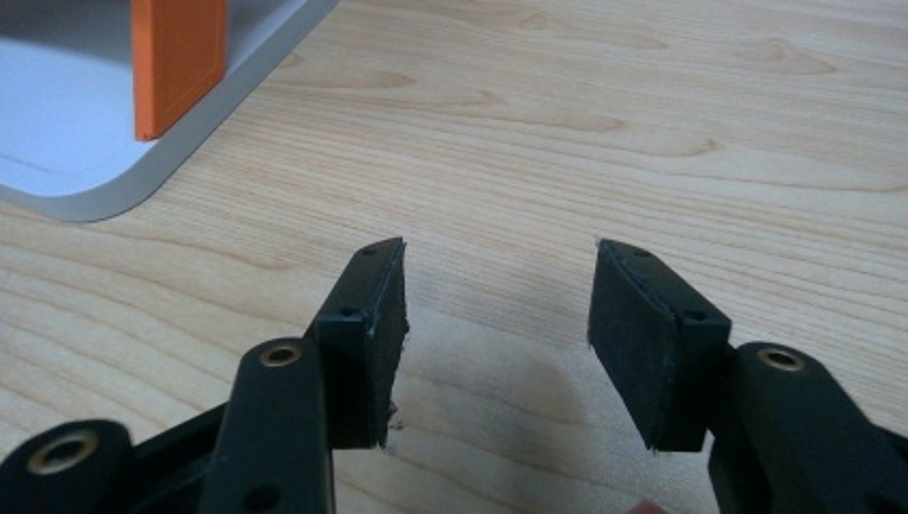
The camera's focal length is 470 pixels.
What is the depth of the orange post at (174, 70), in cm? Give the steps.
True size: about 3.0 cm
Endpoints: (133, 70), (223, 70)
Size in pixels = 223 - 133 = 90 px
Depth = focal length * true size / size in pixels = 470 * 3.0 / 90 = 15.7 cm
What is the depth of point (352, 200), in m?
0.152
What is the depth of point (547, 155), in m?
0.163
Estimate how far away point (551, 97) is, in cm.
18.1
